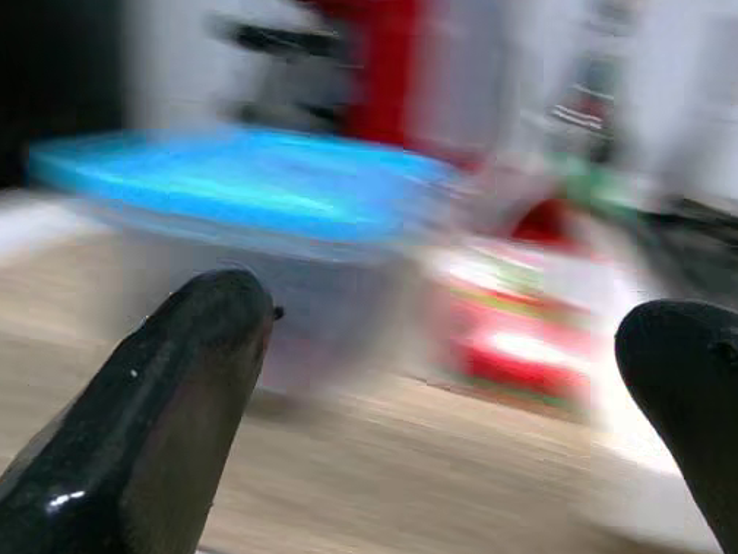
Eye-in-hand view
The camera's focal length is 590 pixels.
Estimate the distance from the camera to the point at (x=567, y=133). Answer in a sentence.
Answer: The camera is separated from the point at (x=567, y=133) by 56.6 centimeters.
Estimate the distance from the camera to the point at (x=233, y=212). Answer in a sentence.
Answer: The camera is separated from the point at (x=233, y=212) by 19.3 centimeters.
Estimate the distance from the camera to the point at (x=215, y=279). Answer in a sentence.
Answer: The camera is separated from the point at (x=215, y=279) by 9.1 centimeters.
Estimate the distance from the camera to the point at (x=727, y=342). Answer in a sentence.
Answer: The camera is separated from the point at (x=727, y=342) by 7.3 centimeters.
